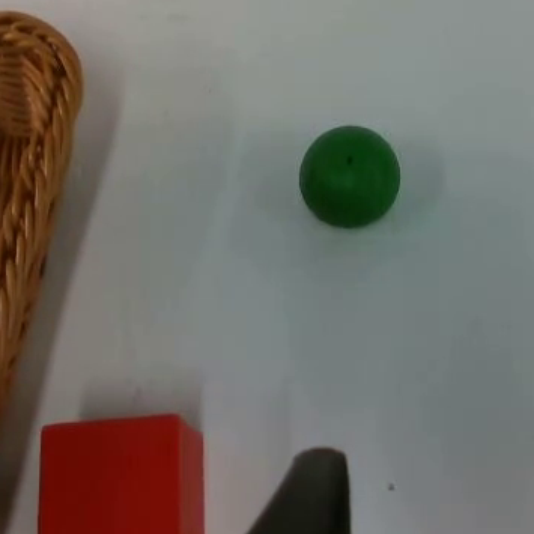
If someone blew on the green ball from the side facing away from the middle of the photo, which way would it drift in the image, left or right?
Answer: Left
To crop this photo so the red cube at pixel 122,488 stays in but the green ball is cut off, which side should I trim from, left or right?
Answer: Right
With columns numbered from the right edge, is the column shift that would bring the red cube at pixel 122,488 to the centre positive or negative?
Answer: Negative
